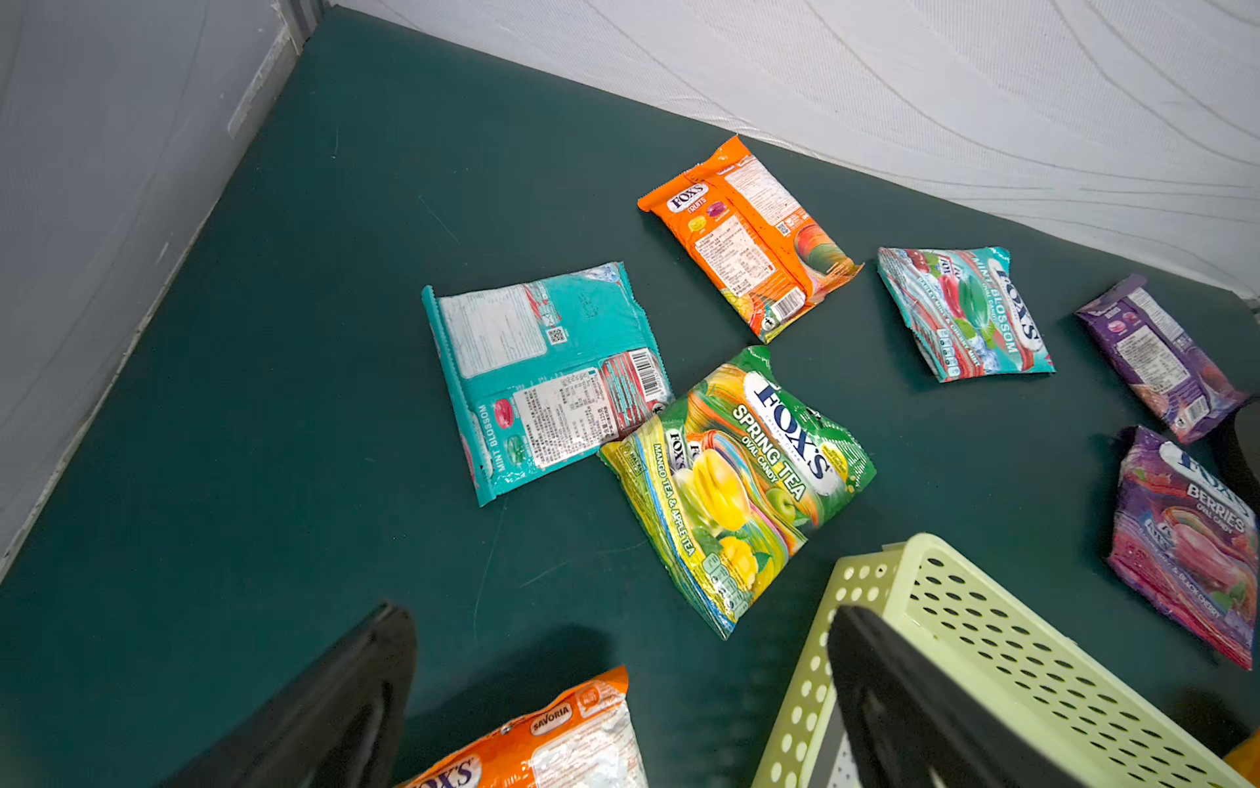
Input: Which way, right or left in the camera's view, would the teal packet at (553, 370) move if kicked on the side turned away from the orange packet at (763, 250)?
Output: right
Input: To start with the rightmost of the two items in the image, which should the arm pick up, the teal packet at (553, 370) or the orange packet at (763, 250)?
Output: the orange packet
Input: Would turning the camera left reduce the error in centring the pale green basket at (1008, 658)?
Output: no
